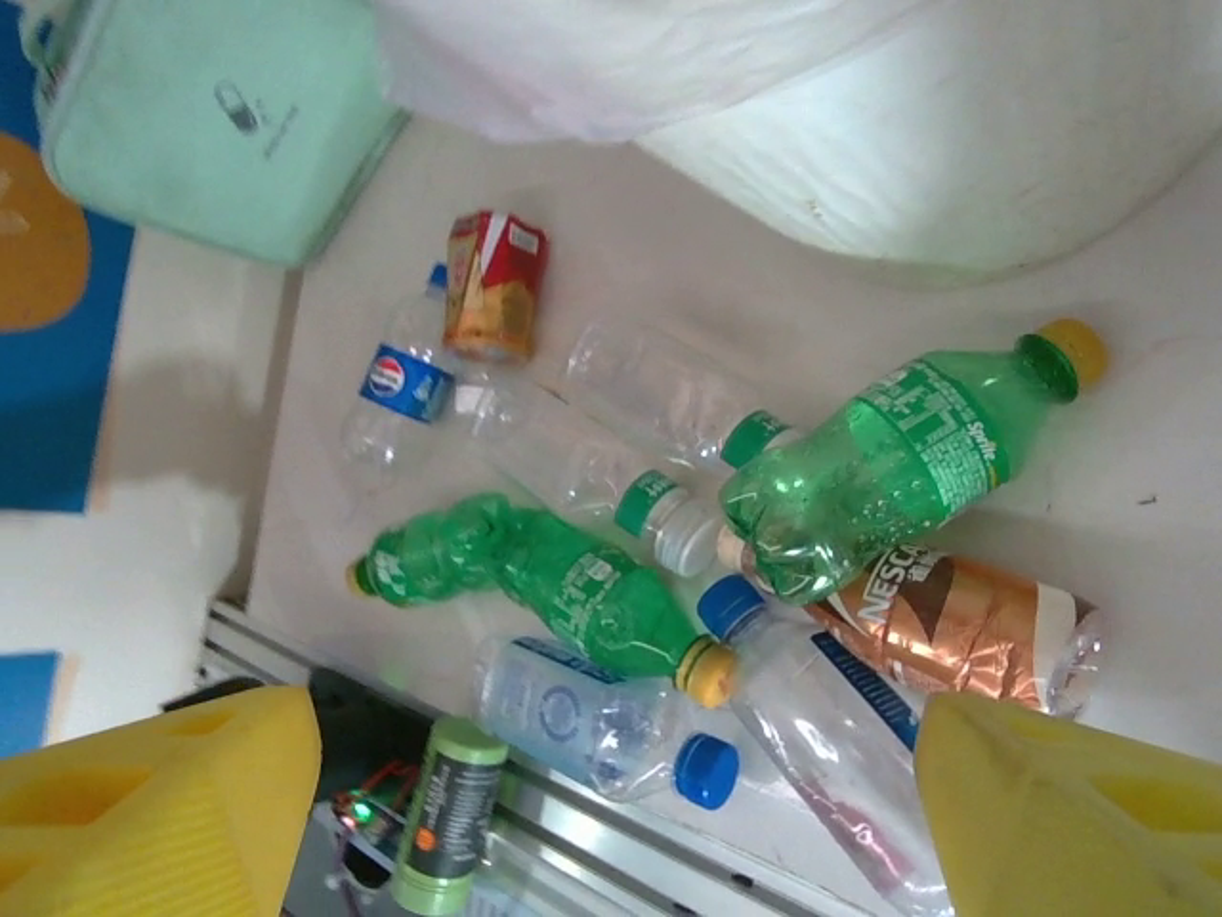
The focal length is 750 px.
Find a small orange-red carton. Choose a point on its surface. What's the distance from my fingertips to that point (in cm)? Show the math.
Where the fingertips would meet: pixel (618, 727), depth: about 9.4 cm
Small orange-red carton: pixel (493, 285), depth: about 48.1 cm
Ahead = object depth - fingertip depth = 48.1 - 9.4 = 38.7 cm
Right of the fingertips: about -7.4 cm
Down from the fingertips: about -14.4 cm
Total distance = sqrt(ahead^2 + right^2 + down^2) = sqrt(38.7^2 + (-7.4)^2 + (-14.4)^2) = 42.0 cm
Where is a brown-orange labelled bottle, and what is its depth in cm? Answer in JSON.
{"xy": [965, 640], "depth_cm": 27.3}
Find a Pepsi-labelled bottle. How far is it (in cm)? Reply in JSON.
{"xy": [396, 392], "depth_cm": 52.8}
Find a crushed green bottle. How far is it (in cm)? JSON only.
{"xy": [526, 575], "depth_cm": 41.8}
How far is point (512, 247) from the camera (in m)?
0.49
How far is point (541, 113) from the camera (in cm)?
21.4
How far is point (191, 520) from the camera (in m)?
0.75
